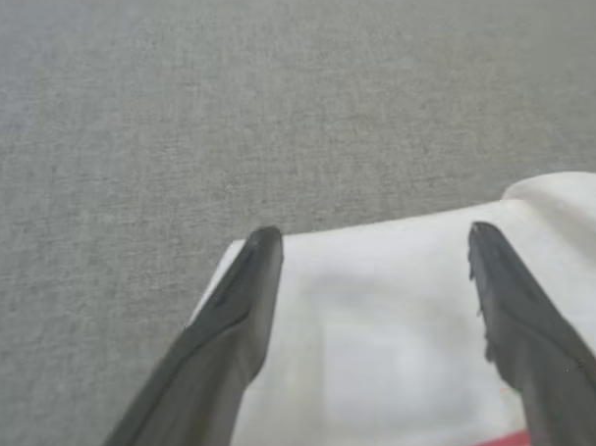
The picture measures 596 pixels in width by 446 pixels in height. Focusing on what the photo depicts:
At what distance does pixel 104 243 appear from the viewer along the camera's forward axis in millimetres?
141

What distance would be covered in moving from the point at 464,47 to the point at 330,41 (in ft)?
0.180

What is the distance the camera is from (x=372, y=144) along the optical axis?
157 mm

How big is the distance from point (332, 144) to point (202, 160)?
41mm

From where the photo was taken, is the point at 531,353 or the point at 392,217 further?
the point at 392,217

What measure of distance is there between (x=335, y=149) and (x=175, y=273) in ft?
0.202

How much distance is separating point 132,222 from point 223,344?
0.078 metres

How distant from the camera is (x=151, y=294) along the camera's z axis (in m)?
0.133

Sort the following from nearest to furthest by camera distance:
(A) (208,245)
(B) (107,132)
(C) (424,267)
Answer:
(C) (424,267) < (A) (208,245) < (B) (107,132)

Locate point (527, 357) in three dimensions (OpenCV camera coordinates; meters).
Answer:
(0.036, 0.021, 0.072)

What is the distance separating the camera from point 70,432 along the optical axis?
4.60 inches

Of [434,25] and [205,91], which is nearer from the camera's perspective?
[205,91]

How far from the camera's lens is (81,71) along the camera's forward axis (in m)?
0.179

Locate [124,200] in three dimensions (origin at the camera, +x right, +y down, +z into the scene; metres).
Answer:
(-0.050, -0.007, 0.148)

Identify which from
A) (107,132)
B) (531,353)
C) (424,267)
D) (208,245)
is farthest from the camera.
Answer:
(107,132)

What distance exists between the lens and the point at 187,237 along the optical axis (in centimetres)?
14.1

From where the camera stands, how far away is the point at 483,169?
150 mm

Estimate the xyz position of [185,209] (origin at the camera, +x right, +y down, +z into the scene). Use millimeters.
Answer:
(-32, -4, 146)

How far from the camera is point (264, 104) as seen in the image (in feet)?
0.549

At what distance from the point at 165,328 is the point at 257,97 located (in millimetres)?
84

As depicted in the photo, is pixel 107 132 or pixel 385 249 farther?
pixel 107 132

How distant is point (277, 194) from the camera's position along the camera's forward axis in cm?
14.7
